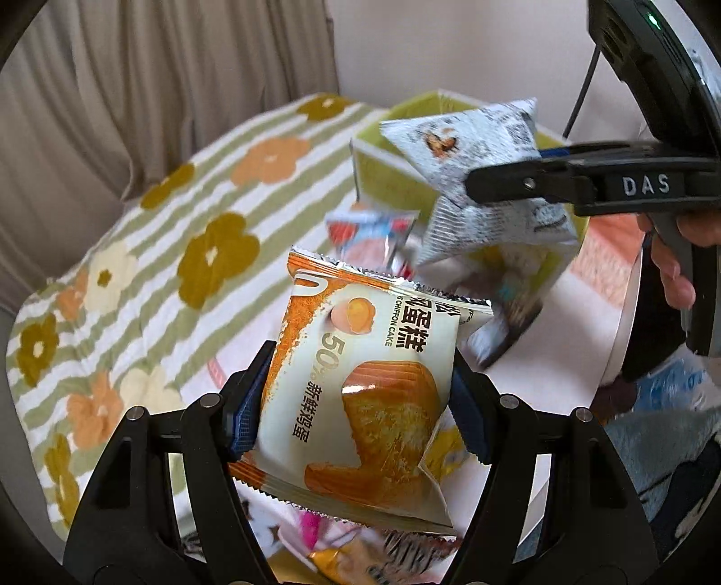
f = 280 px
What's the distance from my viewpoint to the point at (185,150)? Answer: The point at (185,150) lies at roughly 1028 millimeters from the camera.
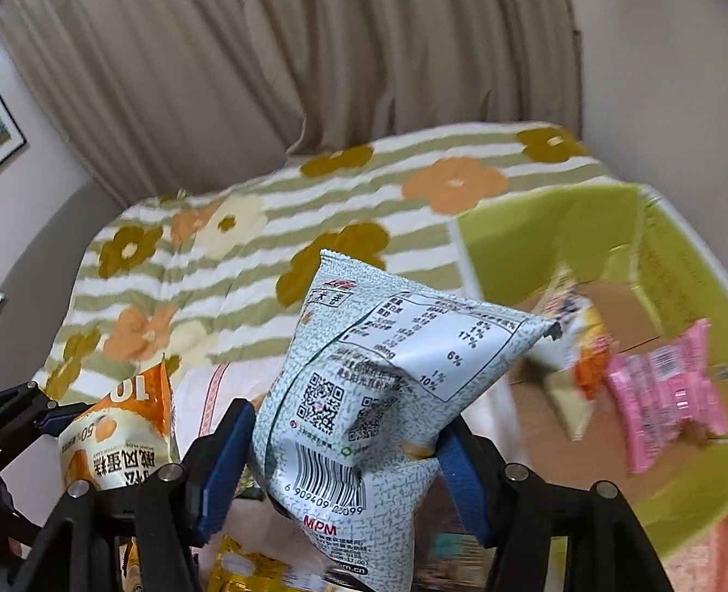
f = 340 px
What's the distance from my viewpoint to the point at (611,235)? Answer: The point at (611,235) lies at roughly 299 millimeters from the camera.
